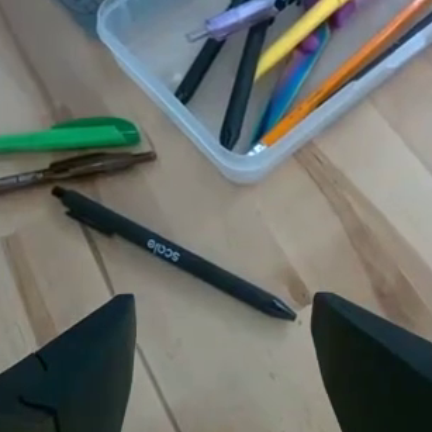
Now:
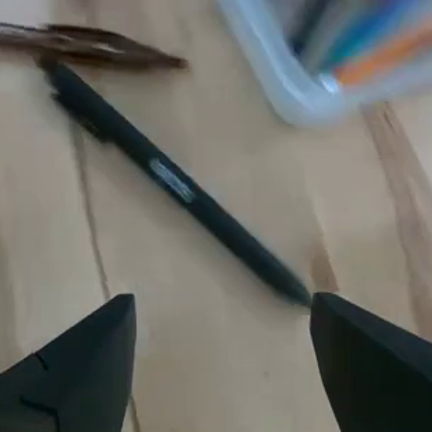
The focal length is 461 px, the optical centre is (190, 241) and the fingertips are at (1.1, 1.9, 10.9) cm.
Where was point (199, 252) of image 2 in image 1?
[197, 297]
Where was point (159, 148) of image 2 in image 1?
[150, 229]
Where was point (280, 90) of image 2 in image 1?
[223, 167]
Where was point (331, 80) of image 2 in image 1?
[259, 146]
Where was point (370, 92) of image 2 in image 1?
[293, 142]
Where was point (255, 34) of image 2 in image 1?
[196, 136]
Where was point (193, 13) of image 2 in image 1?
[153, 124]
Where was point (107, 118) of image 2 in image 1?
[108, 219]
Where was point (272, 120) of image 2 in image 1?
[228, 184]
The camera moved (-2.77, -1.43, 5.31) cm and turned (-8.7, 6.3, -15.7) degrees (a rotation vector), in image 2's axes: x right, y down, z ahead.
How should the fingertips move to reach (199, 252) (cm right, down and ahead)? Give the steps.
In image 1: (197, 297)
Lens distortion: small
With the camera's turn undone = (197, 297) rotated by (8.7, -6.3, 15.7) degrees = (141, 221)
Parallax in x = 141 - 199 = -58 px
Pixels from centre = 141 - 190 = -49 px
Depth = (focal length · move right - pixels from centre · move ahead) / parallax = (461 · (-2.77) - (-49) · 5.31) / (-58) = (-1276.97 - (-260.19)) / (-58) = -1016.78 / (-58) = 17.5 cm
Right of the camera = (x - centre x) · depth / focal length = (199 - 190) · 17.5 / 461 = 0.3 cm
Down from the camera = (y - centre y) · depth / focal length = (252 - 241) · 17.5 / 461 = 0.4 cm
Offset = (right, down, depth) - fingertips = (0.3, 0.4, 17.5) - (1.1, 1.9, 10.9) = (-0.8, -1.5, 6.6) cm
Between the fingers? no
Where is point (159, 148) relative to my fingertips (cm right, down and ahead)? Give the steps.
In image 1: (150, 229)
Lens distortion: small
With the camera's turn undone = (150, 229) rotated by (8.7, -6.3, 15.7) degrees = (112, 140)
Parallax in x = 112 - 159 = -47 px
Pixels from centre = 112 - 190 = -78 px
Depth = (focal length · move right - pixels from centre · move ahead) / parallax = (461 · (-2.77) - (-78) · 5.31) / (-47) = (-1276.97 - (-414.18)) / (-47) = -862.79 / (-47) = 18.4 cm
Right of the camera = (x - centre x) · depth / focal length = (159 - 190) · 18.4 / 461 = -1.2 cm
Down from the camera = (y - centre y) · depth / focal length = (148 - 241) · 18.4 / 461 = -3.7 cm
Offset = (right, down, depth) - fingertips = (-1.2, -3.7, 18.4) - (1.1, 1.9, 10.9) = (-2.3, -5.6, 7.5) cm
Between the fingers? no
